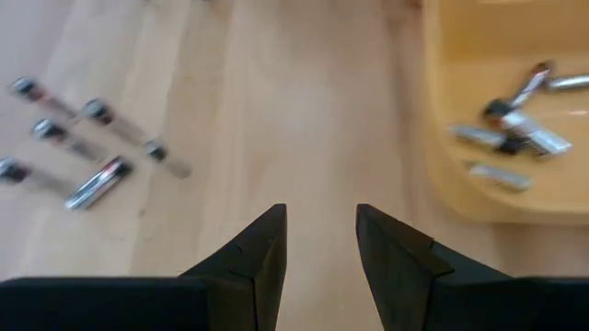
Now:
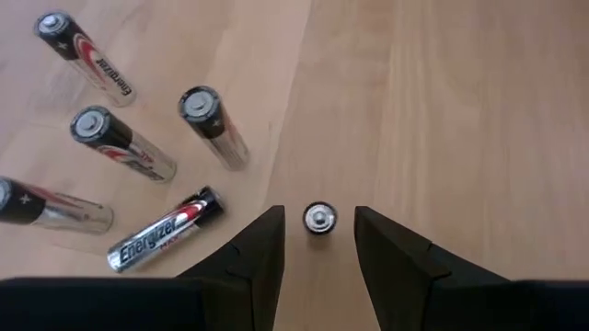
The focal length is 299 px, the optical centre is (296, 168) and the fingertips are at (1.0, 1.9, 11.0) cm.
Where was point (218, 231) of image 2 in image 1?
[130, 182]
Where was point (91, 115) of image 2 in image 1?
[41, 123]
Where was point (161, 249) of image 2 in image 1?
[96, 194]
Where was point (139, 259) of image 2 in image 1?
[83, 201]
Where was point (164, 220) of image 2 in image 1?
[95, 177]
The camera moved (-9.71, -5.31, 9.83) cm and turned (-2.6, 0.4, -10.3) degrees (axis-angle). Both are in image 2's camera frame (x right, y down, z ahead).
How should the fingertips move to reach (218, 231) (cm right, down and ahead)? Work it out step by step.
Same point in image 1: (130, 182)
Lens distortion: small
Without the rotation = (130, 182) rotated by (2.6, -0.4, 10.3) degrees = (128, 138)
Disparity in y = 138 - 231 = -93 px
Pixels from centre = 138 - 168 = -30 px
Depth = (focal length * move down - pixels from centre * move ahead) / disparity = (299 * (-5.31) - (-30) * 9.83) / (-93) = (-1587.69 - (-294.9)) / (-93) = -1292.79 / (-93) = 13.9 cm
Right of the camera = (x - centre x) * depth / focal length = (218 - 296) * 13.9 / 299 = -3.6 cm
Down from the camera = (y - centre y) * depth / focal length = (231 - 168) * 13.9 / 299 = 2.9 cm
Offset = (right, down, depth) - fingertips = (-3.6, 2.9, 13.9) - (1.0, 1.9, 11.0) = (-4.6, 1.0, 2.9) cm
Is that point where the fingertips would close? no
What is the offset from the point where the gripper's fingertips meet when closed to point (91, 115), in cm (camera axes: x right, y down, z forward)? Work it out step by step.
Same point in image 1: (41, 123)
Lens distortion: small
Without the rotation = (41, 123) rotated by (2.6, -0.4, 10.3) degrees = (48, 63)
Disparity in y = 63 - 115 = -52 px
Pixels from centre = 63 - 168 = -105 px
Depth = (focal length * move down - pixels from centre * move ahead) / disparity = (299 * (-5.31) - (-105) * 9.83) / (-52) = (-1587.69 - (-1032.15)) / (-52) = -555.54 / (-52) = 10.7 cm
Right of the camera = (x - centre x) * depth / focal length = (91 - 296) * 10.7 / 299 = -7.3 cm
Down from the camera = (y - centre y) * depth / focal length = (115 - 168) * 10.7 / 299 = -1.9 cm
Offset = (right, down, depth) - fingertips = (-7.3, -1.9, 10.7) - (1.0, 1.9, 11.0) = (-8.3, -3.8, -0.3) cm
Is that point where the fingertips would close? no
